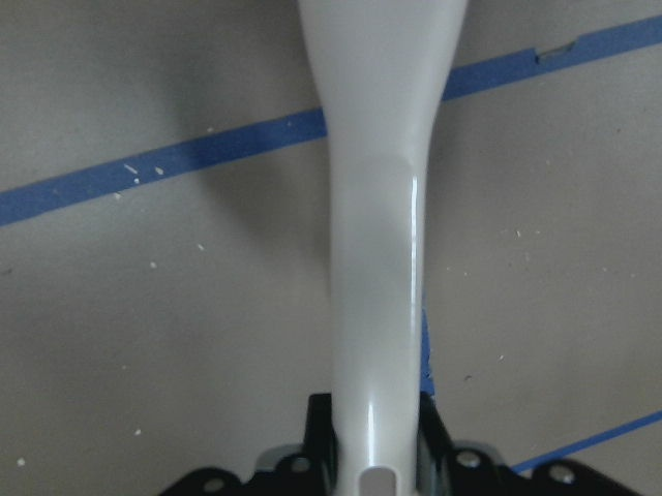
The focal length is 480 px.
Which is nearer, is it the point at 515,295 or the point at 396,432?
the point at 396,432

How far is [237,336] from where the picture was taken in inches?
7.58

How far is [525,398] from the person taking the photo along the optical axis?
0.258 meters

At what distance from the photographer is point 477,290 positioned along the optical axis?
21.2cm

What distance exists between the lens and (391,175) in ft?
0.368

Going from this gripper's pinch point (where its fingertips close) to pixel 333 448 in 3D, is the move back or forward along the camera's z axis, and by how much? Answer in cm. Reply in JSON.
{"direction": "back", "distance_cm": 2.9}

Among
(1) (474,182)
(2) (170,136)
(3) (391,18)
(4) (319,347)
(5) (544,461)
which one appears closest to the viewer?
(3) (391,18)

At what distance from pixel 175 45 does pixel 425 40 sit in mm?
74

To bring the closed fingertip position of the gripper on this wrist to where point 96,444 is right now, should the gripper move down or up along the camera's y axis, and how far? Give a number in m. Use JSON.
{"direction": "down", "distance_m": 0.025}

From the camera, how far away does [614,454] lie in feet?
1.017

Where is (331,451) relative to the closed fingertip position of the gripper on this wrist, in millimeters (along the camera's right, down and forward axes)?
(-12, -3, -29)

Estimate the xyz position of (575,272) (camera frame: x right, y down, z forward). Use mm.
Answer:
(112, 10, 221)

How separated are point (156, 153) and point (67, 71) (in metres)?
0.032

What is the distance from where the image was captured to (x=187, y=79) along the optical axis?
142 mm

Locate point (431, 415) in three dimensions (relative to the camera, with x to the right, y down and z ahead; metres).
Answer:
(0.029, 0.048, 0.139)

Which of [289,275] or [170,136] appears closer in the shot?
[170,136]

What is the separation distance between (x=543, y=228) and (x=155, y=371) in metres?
0.170

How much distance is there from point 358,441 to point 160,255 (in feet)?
0.303

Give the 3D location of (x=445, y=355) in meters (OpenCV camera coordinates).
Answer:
(0.053, 0.050, 0.227)

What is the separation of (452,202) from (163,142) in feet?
0.349

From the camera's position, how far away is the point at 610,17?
0.539ft

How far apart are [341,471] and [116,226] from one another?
0.105 metres

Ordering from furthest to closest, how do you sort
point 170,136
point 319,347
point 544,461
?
point 544,461 > point 319,347 > point 170,136

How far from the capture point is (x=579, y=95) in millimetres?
176

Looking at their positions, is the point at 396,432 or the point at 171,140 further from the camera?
the point at 171,140

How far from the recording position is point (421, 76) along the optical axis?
108 mm

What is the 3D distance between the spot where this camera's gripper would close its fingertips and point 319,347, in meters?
0.051
